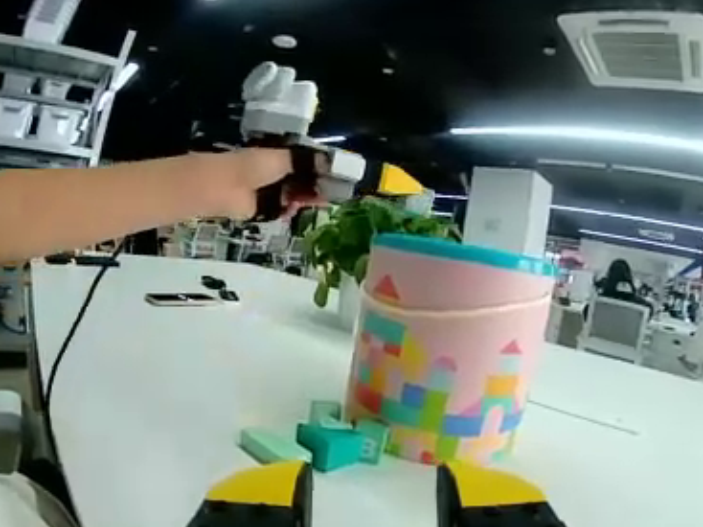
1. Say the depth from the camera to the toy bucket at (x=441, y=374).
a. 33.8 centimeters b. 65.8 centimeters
a
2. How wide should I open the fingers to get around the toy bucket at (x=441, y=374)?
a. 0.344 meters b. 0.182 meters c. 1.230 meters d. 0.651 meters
b
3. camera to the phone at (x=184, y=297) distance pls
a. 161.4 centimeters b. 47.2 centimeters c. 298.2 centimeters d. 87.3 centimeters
d
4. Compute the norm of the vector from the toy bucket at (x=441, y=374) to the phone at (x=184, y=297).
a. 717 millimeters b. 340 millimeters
a
